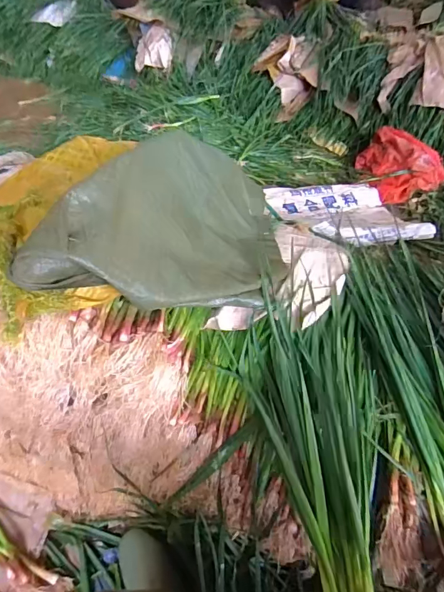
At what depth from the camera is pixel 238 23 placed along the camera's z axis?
6.810 ft

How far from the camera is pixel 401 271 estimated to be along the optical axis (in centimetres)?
80.1

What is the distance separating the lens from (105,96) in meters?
2.06

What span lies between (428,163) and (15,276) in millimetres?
1704

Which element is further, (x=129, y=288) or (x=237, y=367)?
(x=237, y=367)

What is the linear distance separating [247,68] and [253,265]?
164.2cm

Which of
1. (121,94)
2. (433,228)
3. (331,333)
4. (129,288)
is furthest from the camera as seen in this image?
(121,94)

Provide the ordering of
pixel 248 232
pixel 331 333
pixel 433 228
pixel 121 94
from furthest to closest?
pixel 121 94, pixel 433 228, pixel 248 232, pixel 331 333

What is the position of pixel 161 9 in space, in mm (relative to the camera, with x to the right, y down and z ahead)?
(-307, -1462, 2130)

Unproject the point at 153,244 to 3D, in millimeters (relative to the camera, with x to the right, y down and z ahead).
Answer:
(-97, -72, 581)

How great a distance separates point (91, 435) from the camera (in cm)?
66.3

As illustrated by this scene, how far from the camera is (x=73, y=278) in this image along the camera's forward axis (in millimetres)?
562

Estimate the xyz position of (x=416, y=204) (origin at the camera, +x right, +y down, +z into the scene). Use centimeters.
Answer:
(77.6, -36.6, 163.3)

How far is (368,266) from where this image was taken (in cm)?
80.2

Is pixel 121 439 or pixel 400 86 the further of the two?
pixel 400 86

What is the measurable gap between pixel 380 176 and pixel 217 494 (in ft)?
5.11

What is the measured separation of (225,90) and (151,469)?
1868mm

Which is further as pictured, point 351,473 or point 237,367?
point 237,367

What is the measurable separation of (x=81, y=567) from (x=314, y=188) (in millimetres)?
1390

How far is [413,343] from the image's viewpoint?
0.68 metres

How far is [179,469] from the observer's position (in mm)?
609

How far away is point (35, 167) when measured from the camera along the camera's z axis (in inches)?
31.43

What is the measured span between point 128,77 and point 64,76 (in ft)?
1.38
